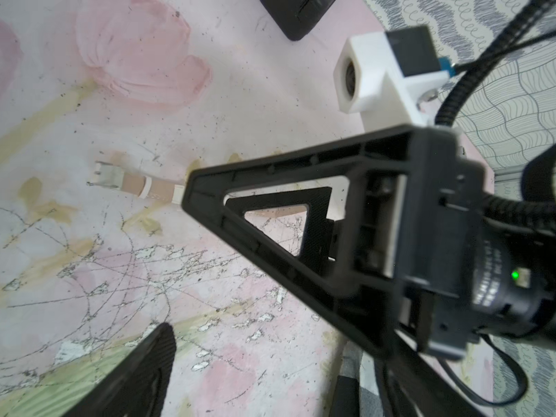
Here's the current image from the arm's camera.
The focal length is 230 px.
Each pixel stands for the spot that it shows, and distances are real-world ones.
The straight-line distance between pixel (x=139, y=237) and pixel (x=219, y=40) is 210mm.
Looking through the camera, pixel (x=219, y=40) is about 250mm away.
For pixel (x=191, y=247) versus pixel (x=298, y=117), the deeper object is pixel (x=298, y=117).
Relative to the camera, pixel (x=529, y=285) sits at a depth of 92mm.
Pixel (x=494, y=274) is at a depth of 91mm.
